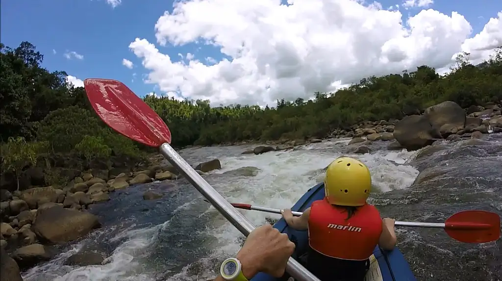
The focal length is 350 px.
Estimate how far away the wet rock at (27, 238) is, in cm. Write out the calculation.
Endpoints: (19, 236), (36, 236)
Physical size ~ 25.6 cm
Apparent size = 36 - 19 = 17 px
Depth = focal length * physical size / apparent size = 350 * 25.6 / 17 = 527.1 cm
